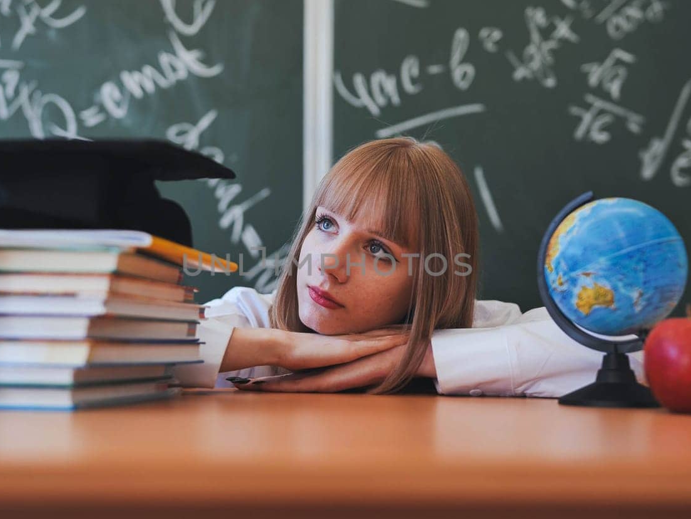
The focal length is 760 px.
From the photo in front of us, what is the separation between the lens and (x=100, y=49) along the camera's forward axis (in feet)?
8.39

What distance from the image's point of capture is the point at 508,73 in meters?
2.61

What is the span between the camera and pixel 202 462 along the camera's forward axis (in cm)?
41

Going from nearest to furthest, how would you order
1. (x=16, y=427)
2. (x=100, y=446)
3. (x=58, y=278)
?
(x=100, y=446), (x=16, y=427), (x=58, y=278)

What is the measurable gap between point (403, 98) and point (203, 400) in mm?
1869

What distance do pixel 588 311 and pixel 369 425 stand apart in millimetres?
459

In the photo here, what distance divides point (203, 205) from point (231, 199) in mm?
96

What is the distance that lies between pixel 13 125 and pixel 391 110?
50.1 inches

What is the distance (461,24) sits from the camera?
103 inches

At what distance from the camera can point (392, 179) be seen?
1.53m

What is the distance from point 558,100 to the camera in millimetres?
2600

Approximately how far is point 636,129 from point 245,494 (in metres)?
2.51

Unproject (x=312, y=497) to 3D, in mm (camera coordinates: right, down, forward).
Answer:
(-18, 125, 400)

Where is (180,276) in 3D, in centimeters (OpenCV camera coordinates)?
(-21, 2, 97)

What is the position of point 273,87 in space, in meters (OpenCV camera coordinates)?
(-0.24, -0.58, 2.58)

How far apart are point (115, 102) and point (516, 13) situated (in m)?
1.39

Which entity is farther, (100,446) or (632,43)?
(632,43)

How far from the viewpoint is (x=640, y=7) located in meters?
2.64

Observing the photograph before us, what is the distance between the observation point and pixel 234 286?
8.27 ft

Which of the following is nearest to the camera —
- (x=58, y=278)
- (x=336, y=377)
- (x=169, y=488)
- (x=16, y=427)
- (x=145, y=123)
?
(x=169, y=488)

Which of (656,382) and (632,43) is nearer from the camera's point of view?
(656,382)

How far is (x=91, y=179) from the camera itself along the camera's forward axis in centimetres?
80

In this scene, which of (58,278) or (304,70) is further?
(304,70)
